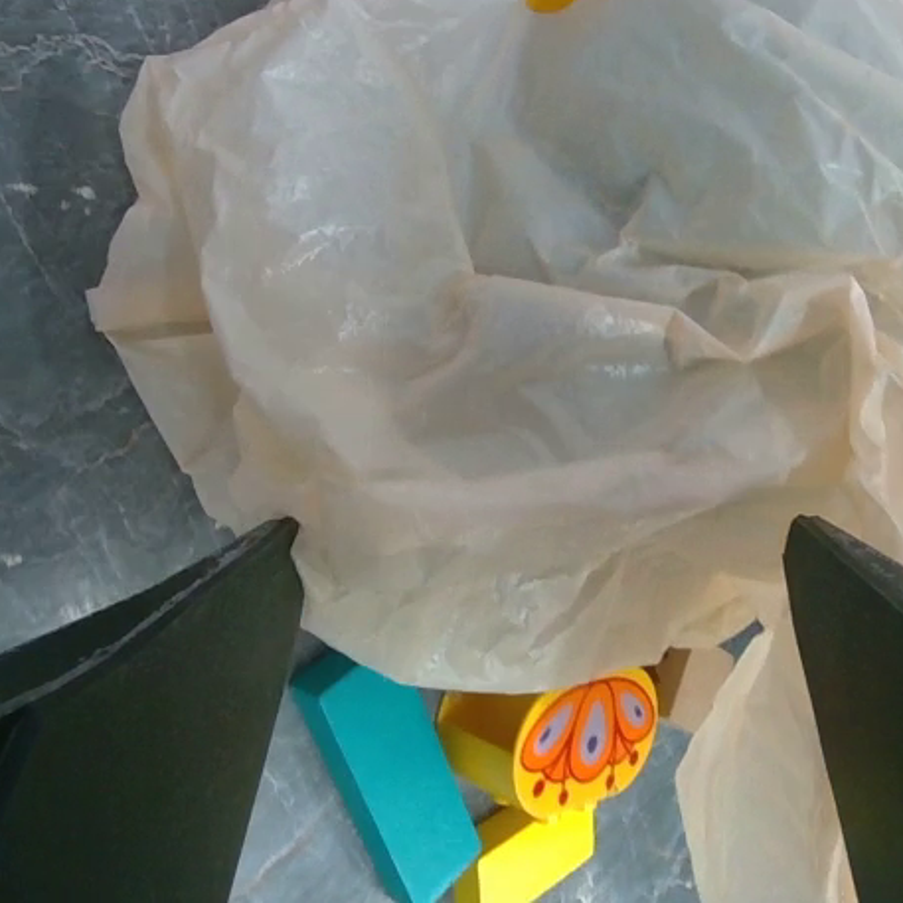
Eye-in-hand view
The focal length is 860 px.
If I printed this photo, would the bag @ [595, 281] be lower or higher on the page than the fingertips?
Higher.
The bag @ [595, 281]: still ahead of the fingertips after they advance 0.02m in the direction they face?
Yep.
